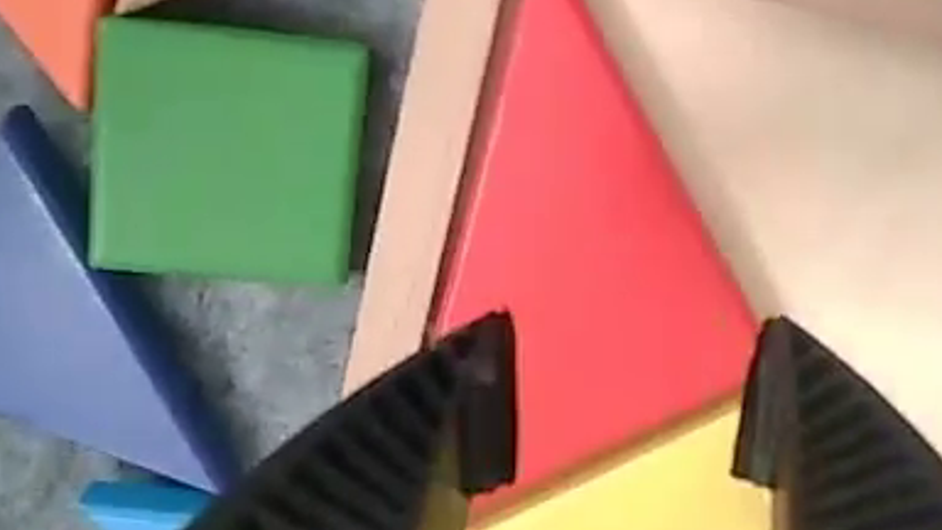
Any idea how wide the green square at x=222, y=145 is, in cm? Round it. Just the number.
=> 4
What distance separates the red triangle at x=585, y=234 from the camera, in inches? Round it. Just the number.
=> 6
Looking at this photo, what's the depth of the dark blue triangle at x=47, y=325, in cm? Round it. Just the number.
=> 17
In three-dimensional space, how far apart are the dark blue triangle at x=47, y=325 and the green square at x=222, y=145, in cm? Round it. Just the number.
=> 4
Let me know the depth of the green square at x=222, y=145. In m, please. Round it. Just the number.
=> 0.16
